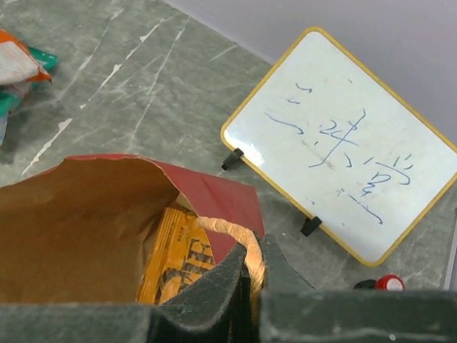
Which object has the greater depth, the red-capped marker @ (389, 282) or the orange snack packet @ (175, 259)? the red-capped marker
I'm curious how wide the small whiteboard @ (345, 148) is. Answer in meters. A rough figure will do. 0.21 m
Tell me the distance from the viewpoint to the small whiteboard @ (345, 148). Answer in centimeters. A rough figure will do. 54 cm
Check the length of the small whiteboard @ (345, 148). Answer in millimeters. 298 mm
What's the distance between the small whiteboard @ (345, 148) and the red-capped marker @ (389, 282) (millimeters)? 191 mm
